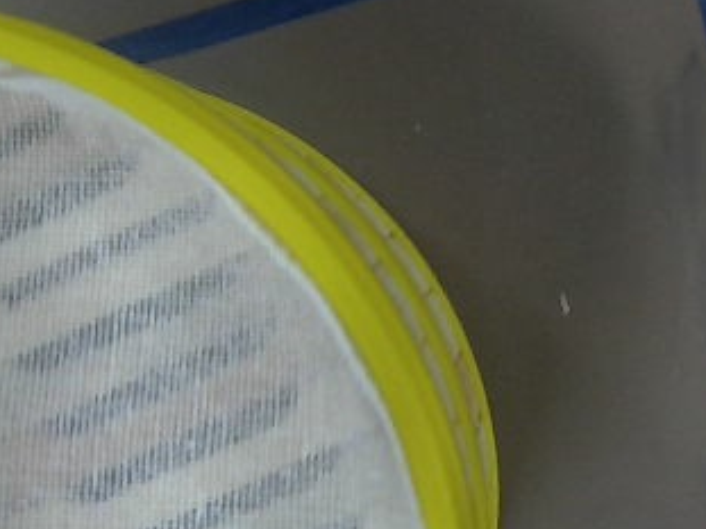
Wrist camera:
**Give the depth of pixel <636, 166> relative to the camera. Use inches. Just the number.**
11.0

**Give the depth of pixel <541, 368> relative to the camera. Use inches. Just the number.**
11.2

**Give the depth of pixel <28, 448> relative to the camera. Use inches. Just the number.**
8.4

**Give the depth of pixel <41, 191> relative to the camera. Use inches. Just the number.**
8.2

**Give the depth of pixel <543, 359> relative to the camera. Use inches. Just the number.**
11.2

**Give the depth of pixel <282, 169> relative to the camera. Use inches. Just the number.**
6.9

